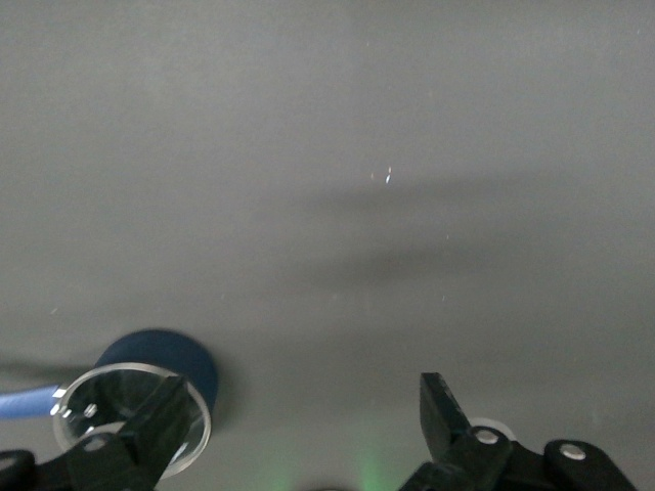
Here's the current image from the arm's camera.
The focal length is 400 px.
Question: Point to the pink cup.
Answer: Pink cup not found.

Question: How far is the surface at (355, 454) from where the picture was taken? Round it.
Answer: 62 centimeters.

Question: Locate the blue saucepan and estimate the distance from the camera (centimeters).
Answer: (181, 354), 50 centimeters

